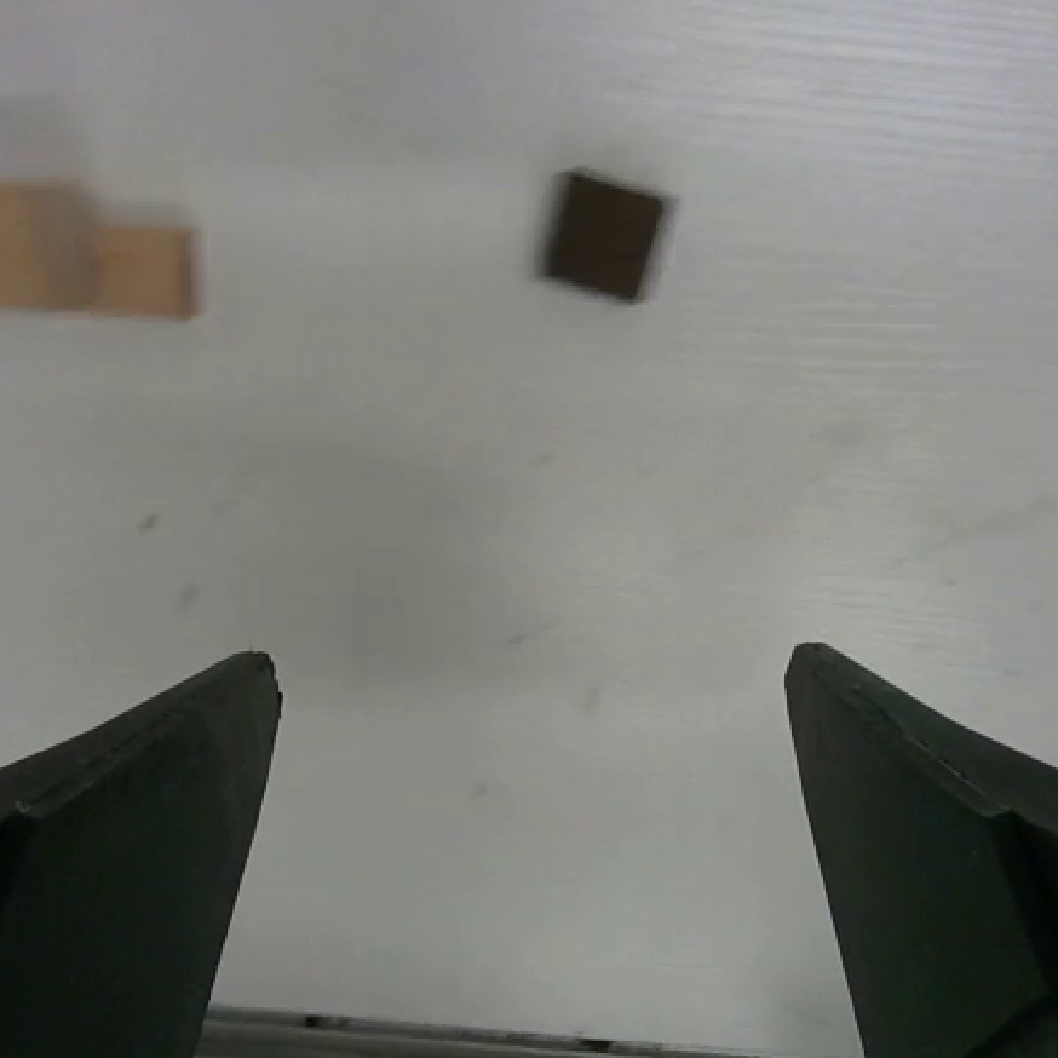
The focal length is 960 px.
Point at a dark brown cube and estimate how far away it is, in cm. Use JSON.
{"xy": [604, 223], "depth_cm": 25.4}
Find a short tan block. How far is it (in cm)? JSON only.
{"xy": [3, 245], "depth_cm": 26.4}
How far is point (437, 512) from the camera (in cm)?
30.0
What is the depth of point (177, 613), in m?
0.315
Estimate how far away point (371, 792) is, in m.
0.339
